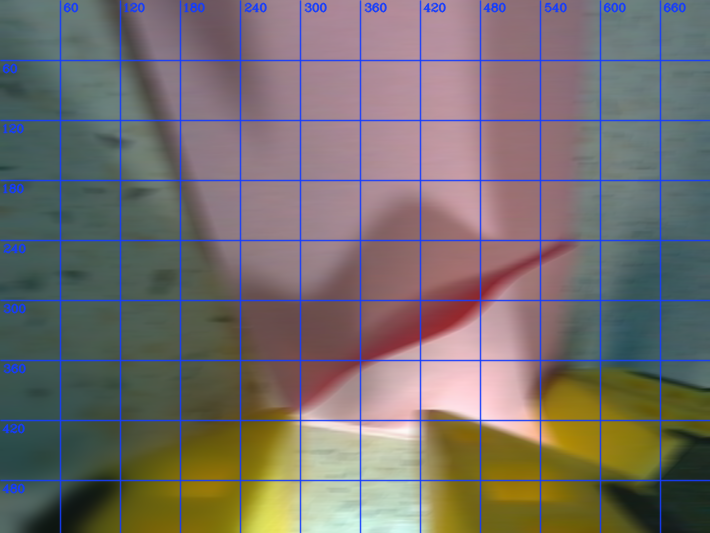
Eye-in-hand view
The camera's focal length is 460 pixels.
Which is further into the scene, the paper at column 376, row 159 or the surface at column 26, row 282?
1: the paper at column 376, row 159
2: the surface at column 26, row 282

1

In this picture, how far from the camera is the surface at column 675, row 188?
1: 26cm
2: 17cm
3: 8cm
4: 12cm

2

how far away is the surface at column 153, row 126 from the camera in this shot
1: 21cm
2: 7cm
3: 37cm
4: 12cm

2

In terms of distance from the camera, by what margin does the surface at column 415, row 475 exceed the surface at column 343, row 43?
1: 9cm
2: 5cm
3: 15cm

2

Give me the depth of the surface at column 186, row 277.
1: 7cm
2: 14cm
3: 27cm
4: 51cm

1

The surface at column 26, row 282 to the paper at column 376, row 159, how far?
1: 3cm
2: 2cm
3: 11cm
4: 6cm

4

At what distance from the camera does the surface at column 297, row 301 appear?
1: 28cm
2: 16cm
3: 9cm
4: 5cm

3

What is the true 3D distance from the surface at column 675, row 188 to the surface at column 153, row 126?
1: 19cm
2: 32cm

1

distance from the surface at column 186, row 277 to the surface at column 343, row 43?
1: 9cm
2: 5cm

2

